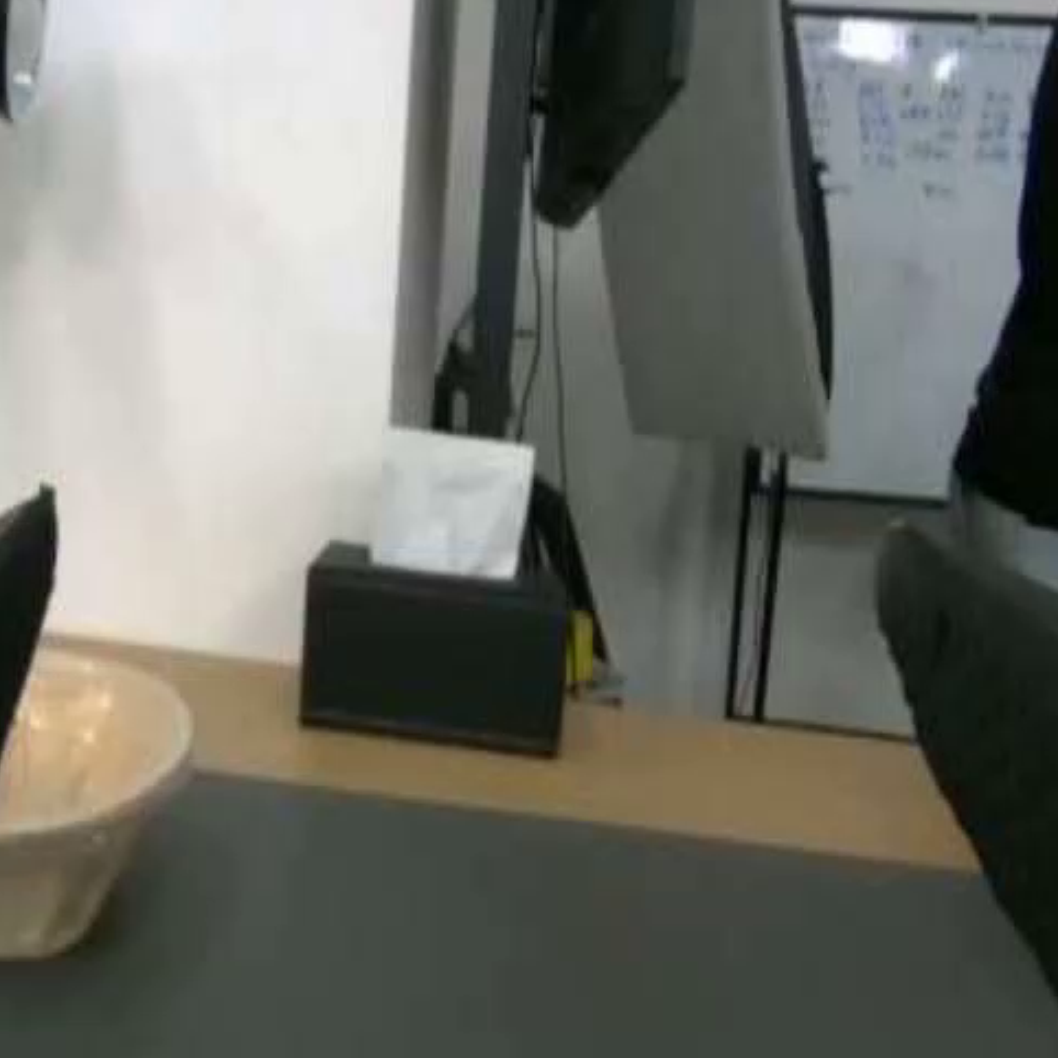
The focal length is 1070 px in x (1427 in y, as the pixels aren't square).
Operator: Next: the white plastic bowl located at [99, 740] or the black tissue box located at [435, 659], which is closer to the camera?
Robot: the white plastic bowl
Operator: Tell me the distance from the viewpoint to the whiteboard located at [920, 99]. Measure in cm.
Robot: approximately 258.1cm
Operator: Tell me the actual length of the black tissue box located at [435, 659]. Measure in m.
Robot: approximately 0.193m
